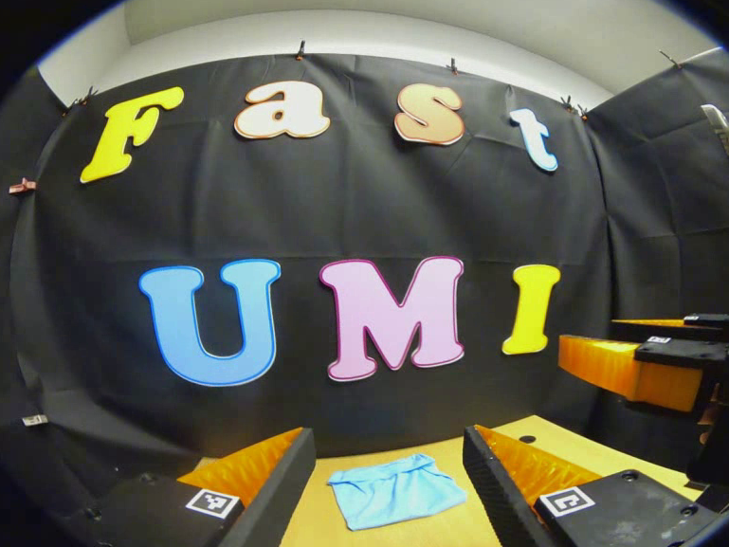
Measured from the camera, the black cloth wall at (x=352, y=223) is 0.694 m away.
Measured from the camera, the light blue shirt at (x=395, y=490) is 0.529 m away.
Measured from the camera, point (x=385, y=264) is 0.699 m away.
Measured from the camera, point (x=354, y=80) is 0.737 m away.
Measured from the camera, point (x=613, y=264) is 0.825 m away.
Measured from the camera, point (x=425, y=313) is 0.708 m away.
